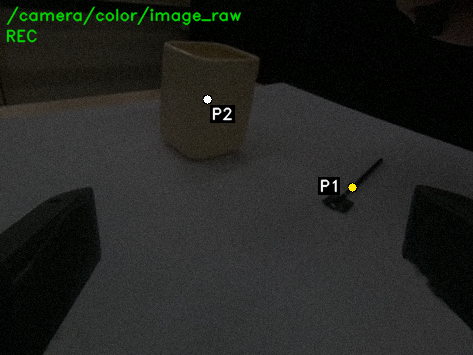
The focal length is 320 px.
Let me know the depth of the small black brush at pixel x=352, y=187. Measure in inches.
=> about 13.7 inches
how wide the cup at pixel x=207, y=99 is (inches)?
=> about 3.9 inches
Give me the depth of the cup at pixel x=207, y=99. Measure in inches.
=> about 12.3 inches
